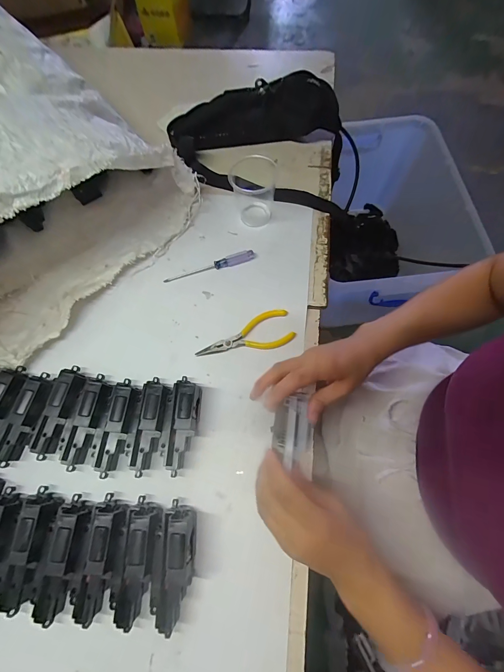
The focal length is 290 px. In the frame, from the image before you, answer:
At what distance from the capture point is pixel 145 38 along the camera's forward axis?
127.7 centimetres

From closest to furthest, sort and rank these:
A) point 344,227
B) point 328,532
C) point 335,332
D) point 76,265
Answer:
point 328,532, point 76,265, point 335,332, point 344,227

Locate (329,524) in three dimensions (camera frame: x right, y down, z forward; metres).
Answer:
(0.068, 0.166, 0.259)

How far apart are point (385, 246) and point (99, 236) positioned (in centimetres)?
108.8

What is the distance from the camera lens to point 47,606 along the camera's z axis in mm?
276

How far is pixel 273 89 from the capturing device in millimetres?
425

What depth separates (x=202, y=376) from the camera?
0.371 metres

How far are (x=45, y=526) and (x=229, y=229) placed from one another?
0.414m

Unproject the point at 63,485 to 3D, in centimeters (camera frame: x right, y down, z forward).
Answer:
(-21.4, 16.9, 33.3)

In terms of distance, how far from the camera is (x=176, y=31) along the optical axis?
1157 mm

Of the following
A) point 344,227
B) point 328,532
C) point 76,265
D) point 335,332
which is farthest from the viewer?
point 344,227

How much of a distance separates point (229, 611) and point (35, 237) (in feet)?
1.738

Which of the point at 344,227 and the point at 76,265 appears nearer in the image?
the point at 76,265

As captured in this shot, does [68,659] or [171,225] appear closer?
[68,659]

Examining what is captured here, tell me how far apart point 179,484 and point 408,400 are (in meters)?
0.306

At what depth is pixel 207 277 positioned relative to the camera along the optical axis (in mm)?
407

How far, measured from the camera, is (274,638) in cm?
27.7

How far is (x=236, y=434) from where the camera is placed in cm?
34.7

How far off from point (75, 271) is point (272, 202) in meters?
0.302

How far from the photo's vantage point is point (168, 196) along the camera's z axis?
1.477ft

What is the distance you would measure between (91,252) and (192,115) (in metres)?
0.267

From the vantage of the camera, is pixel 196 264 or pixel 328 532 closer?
pixel 328 532

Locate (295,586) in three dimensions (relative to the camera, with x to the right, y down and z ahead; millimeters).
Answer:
(42, 245, 288)
